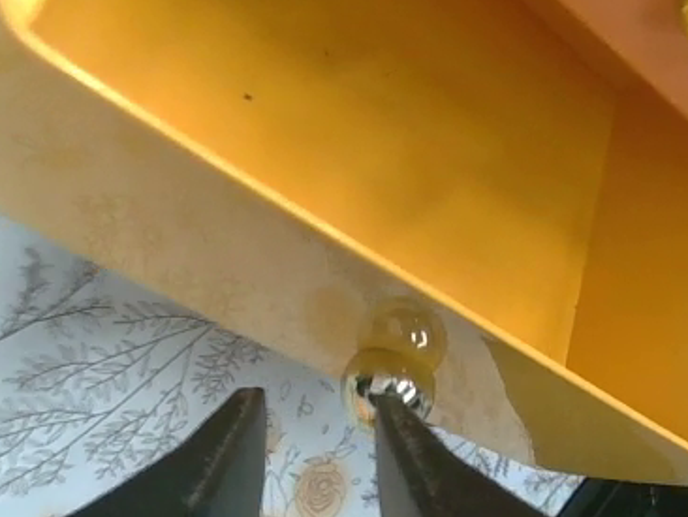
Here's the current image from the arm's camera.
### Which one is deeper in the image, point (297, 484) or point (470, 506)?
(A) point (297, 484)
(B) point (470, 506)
A

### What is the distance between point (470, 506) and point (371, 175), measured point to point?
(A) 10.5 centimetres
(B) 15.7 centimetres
B

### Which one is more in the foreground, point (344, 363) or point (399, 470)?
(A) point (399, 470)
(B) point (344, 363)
A

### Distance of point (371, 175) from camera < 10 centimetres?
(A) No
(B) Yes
A

